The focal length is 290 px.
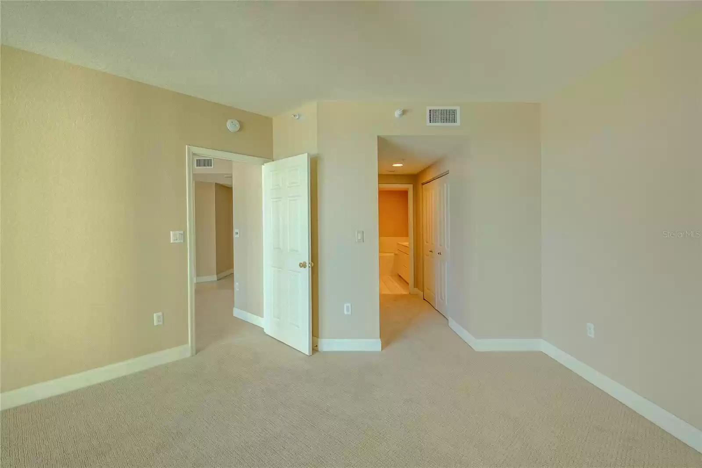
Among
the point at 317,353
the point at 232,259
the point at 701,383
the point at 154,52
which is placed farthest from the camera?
the point at 232,259

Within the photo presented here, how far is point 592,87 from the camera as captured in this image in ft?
7.97

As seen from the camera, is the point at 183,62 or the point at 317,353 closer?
the point at 183,62

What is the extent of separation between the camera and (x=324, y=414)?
6.64ft

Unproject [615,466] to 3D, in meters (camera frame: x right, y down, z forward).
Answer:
(1.44, 1.26, 1.57)

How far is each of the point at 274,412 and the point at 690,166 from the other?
3119 millimetres

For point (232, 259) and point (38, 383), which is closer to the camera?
point (38, 383)

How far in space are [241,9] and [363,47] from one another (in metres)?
0.81

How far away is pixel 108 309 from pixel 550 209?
4199 millimetres

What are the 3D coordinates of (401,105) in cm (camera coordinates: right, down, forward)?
(53, -135, 304)

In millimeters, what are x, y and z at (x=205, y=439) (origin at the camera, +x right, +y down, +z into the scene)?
(-901, 1266, 1788)

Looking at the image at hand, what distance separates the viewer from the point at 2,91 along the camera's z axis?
2.05 m

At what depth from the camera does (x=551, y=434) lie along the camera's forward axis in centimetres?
182

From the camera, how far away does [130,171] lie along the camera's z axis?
2588 mm

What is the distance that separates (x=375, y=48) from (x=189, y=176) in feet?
6.95

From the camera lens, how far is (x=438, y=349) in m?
3.10

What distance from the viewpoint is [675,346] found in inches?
72.9

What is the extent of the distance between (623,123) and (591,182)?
478mm

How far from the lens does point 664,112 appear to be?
1903 mm

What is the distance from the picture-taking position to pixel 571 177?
2.64m

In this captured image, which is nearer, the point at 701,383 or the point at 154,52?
the point at 701,383

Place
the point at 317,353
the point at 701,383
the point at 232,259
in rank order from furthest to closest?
the point at 232,259 > the point at 317,353 > the point at 701,383

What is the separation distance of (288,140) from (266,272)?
1.58 m
